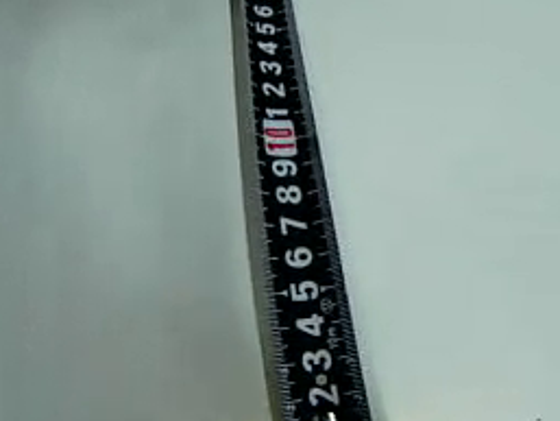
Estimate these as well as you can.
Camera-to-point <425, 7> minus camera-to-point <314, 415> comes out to seven centimetres.
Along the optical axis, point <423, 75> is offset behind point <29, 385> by three centimetres.
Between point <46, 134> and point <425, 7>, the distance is seventeen centimetres.
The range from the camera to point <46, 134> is seventeen centimetres.
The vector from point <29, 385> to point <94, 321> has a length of four centimetres.
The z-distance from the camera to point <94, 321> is fourteen centimetres.
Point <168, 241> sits fifteen centimetres from the camera.
